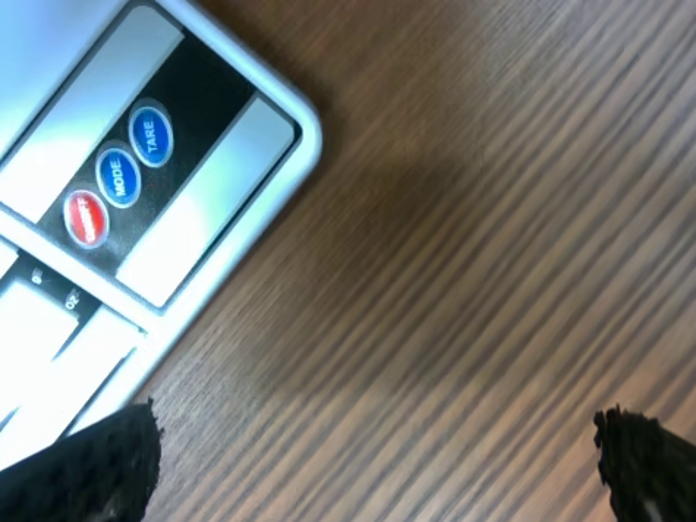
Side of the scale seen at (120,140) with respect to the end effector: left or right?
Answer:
Left.
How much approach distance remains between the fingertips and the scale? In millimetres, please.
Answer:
58 mm.
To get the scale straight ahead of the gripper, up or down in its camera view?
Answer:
Up.
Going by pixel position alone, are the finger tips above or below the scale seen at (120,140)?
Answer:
Below.
